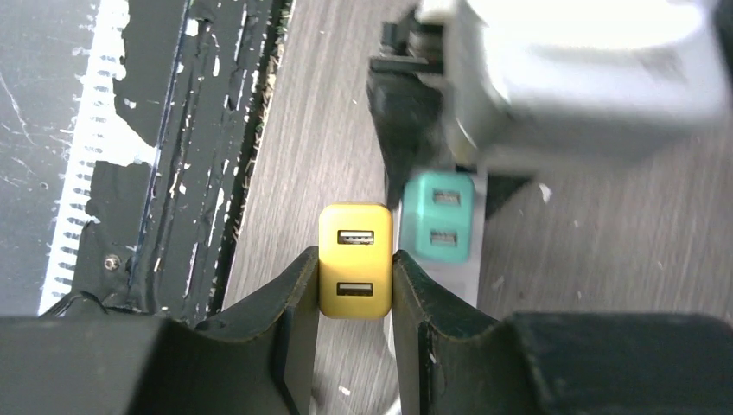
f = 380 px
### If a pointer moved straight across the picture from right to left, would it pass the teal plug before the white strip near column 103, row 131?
yes

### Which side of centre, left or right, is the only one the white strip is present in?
left

